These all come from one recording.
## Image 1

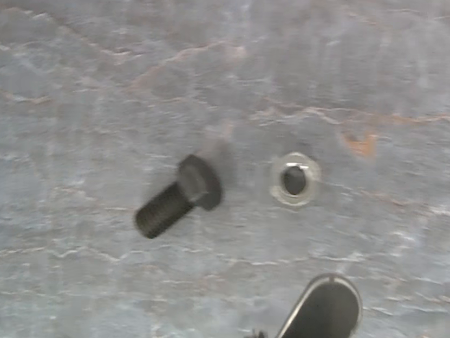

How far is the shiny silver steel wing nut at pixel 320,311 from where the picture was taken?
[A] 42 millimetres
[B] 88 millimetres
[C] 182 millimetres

[B]

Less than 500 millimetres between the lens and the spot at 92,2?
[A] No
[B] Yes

[B]

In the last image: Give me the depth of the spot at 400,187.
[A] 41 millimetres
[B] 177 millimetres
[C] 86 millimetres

[B]

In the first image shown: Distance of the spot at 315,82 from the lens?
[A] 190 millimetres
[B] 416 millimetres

[A]

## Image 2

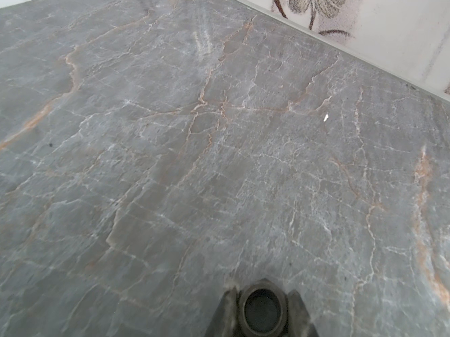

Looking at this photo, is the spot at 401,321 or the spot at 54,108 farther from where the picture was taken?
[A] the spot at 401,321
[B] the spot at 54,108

[B]

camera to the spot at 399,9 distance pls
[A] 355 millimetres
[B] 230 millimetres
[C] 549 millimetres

[B]

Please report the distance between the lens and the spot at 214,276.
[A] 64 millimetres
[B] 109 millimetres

[B]

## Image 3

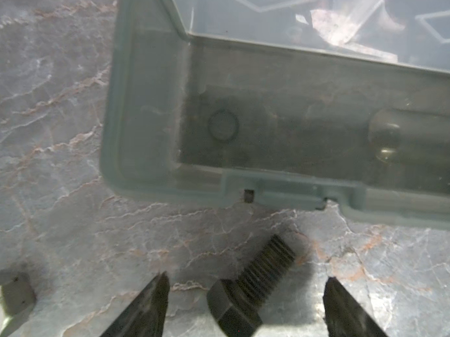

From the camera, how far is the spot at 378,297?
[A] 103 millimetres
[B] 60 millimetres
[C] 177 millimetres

[A]

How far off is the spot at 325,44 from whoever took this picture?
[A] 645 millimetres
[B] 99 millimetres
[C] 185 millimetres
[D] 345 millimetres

[B]

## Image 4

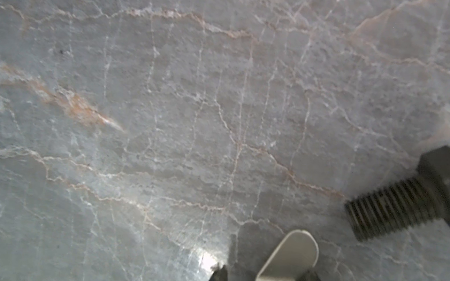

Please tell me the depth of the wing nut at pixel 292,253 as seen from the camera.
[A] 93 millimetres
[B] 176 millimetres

[A]

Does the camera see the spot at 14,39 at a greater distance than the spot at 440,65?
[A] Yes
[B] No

[A]

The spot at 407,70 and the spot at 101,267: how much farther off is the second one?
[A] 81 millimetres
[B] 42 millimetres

[B]

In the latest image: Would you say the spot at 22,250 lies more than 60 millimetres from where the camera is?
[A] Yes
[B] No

[A]

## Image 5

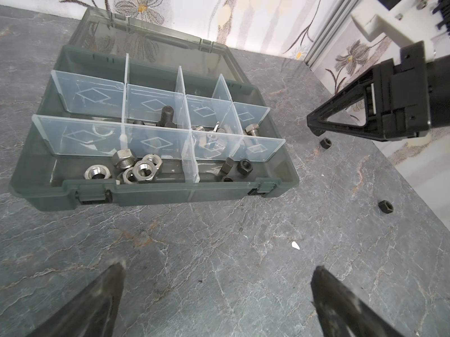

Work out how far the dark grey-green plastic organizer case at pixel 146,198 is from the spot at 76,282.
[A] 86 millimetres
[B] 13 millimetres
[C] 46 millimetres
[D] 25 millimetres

[A]

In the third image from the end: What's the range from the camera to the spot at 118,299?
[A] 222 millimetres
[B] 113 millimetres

[B]

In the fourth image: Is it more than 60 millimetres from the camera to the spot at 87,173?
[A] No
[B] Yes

[B]

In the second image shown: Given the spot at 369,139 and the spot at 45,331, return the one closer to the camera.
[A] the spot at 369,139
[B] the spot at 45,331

[B]

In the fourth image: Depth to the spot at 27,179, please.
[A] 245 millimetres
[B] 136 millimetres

[B]

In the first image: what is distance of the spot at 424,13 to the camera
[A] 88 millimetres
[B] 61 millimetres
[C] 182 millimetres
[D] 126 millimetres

[C]

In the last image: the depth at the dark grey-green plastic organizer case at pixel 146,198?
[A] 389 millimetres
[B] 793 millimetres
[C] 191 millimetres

[C]

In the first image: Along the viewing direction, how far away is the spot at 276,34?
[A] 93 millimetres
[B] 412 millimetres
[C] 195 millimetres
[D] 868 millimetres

[C]

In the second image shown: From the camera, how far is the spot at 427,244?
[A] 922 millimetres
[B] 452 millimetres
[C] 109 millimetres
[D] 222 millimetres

[C]

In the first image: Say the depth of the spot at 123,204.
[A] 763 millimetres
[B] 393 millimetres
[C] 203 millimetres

[C]

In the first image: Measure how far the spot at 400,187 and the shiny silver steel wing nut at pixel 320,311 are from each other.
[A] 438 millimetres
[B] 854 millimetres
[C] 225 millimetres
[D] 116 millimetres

[D]

